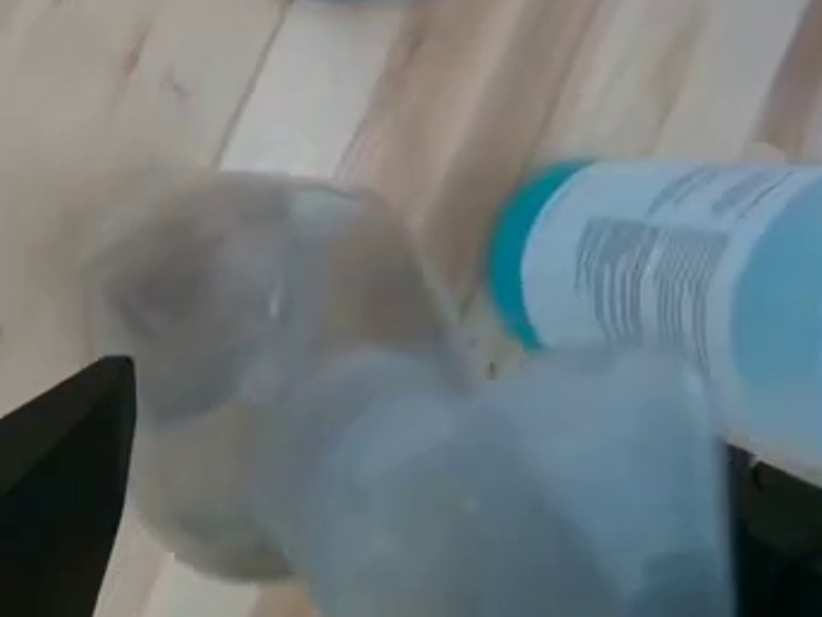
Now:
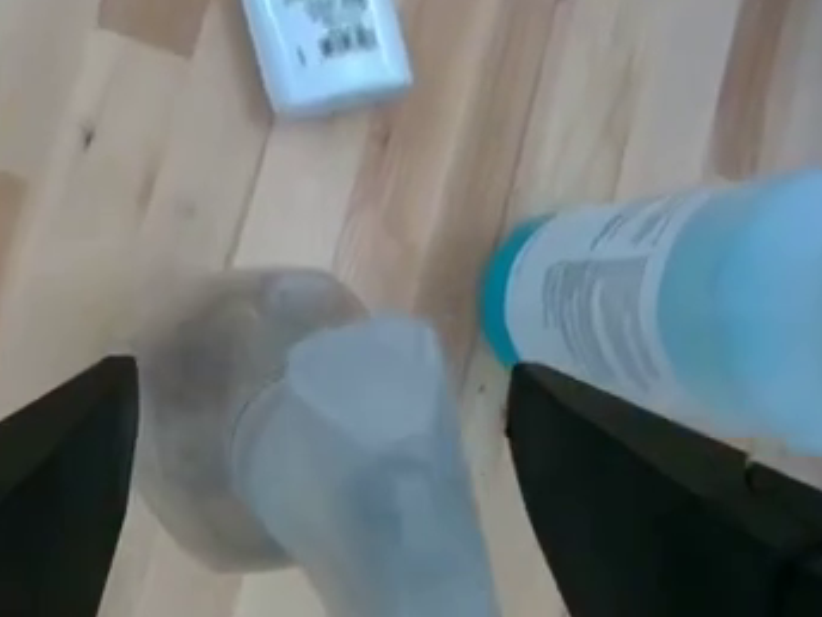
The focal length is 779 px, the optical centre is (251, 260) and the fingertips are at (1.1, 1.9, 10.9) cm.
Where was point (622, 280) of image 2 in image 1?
[690, 256]
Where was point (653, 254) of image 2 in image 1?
[738, 233]
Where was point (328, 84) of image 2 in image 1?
out of view
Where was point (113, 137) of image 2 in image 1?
out of view
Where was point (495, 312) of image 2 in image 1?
[509, 260]
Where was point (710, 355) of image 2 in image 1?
[784, 360]
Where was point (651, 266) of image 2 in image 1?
[733, 246]
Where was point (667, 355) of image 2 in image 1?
[733, 351]
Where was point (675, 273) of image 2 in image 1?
[763, 260]
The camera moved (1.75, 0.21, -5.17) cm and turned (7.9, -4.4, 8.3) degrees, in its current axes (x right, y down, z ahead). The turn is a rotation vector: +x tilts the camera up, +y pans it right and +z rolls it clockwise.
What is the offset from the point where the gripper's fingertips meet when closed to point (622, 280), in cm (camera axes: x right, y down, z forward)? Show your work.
In image 1: (690, 256)
Lens distortion: small
With the camera's turn undone = (690, 256) rotated by (-7.9, 4.4, -8.3) degrees = (776, 295)
Shift in x = 776 - 622 = 154 px
Pixels from centre = 776 - 251 = 525 px
Depth = (focal length × move right - pixels from centre × move ahead) / shift = (779 × 1.75 - 525 × (-5.17)) / 154 = (1363.25 - (-2714.25)) / 154 = 4077.5 / 154 = 26.5 cm
Right of the camera = (x - centre x) × depth / focal length = (622 - 251) × 26.5 / 779 = 12.6 cm
Down from the camera = (y - centre y) × depth / focal length = (280 - 260) × 26.5 / 779 = 0.7 cm
From the fingertips = (right, down, depth) - fingertips = (12.6, 0.7, 26.5) - (1.1, 1.9, 10.9) = (11.5, -1.2, 15.6) cm
Between the fingers? no
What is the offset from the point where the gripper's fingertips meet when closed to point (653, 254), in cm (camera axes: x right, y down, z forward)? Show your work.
In image 1: (738, 233)
Lens distortion: small
With the camera's turn undone = (738, 233) rotated by (-7.9, 4.4, -8.3) degrees = (823, 263)
Shift in x = 823 - 653 = 170 px
Pixels from centre = 823 - 251 = 572 px
Depth = (focal length × move right - pixels from centre × move ahead) / shift = (779 × 1.75 - 572 × (-5.17)) / 170 = (1363.25 - (-2957.24)) / 170 = 4320.49 / 170 = 25.4 cm
Right of the camera = (x - centre x) × depth / focal length = (653 - 251) × 25.4 / 779 = 13.1 cm
Down from the camera = (y - centre y) × depth / focal length = (254 - 260) × 25.4 / 779 = -0.2 cm
From the fingertips = (right, down, depth) - fingertips = (13.1, -0.2, 25.4) - (1.1, 1.9, 10.9) = (12.0, -2.1, 14.5) cm
Between the fingers? no
